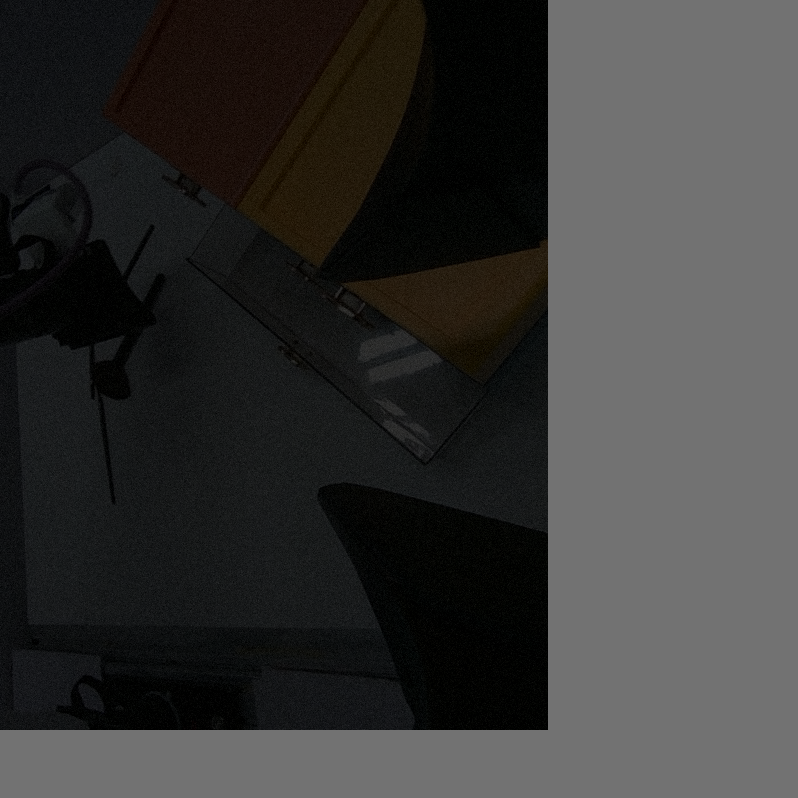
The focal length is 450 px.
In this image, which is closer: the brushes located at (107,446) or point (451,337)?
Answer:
It looks like point (451,337) is nearer.
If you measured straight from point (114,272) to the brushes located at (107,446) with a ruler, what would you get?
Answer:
Roughly 0.272 meters in a straight line.
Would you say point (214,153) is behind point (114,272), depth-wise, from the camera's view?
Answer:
No.
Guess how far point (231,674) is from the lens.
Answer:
About 0.491 meters from the camera.
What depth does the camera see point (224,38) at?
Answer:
Roughly 0.286 meters from the viewpoint.
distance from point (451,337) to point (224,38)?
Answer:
It's about 0.244 meters.
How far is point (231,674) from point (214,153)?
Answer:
Estimated: 0.522 meters.
